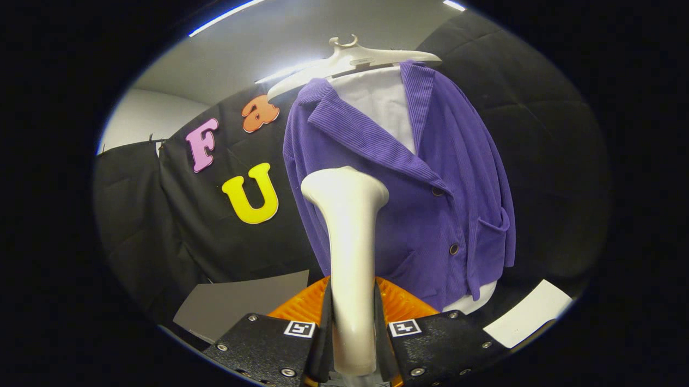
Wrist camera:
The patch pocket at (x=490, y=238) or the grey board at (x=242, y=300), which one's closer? patch pocket
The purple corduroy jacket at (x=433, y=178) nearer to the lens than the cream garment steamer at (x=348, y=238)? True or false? False.
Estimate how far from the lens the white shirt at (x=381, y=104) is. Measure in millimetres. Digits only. 254
